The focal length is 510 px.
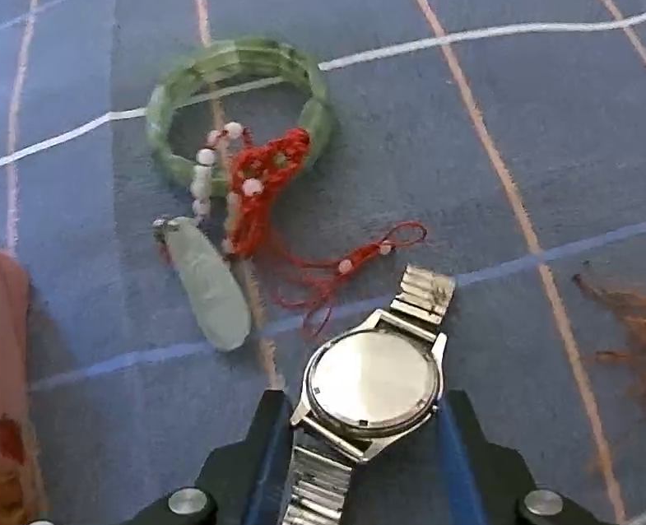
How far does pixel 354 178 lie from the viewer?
164mm

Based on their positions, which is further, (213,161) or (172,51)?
(172,51)

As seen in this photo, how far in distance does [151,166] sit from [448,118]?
10.5 centimetres

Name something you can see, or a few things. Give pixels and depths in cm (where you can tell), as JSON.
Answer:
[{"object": "pale jade pendant", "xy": [213, 288], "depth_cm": 14.6}, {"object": "green bangle", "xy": [238, 103]}, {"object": "silver wristwatch", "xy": [369, 395], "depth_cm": 12.4}, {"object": "red knotted cord", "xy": [267, 181]}]

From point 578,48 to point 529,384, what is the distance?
139mm

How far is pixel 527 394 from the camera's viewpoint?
0.453 feet

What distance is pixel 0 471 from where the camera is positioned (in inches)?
4.80

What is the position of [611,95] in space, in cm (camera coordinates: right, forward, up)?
(11.3, 16.9, 6.8)

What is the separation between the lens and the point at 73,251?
0.16 m

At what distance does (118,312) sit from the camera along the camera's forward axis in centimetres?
15.3

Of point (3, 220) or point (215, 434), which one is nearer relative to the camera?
point (215, 434)

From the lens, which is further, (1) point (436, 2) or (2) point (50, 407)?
(1) point (436, 2)

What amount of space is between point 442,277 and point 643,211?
8.2 cm

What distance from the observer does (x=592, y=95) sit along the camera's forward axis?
0.17 m

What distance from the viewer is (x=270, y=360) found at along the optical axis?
146mm

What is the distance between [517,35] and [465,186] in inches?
3.04

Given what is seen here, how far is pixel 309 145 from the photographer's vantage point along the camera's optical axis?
5.66 inches

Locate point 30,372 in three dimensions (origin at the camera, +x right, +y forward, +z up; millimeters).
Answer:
(-99, 148, -36)
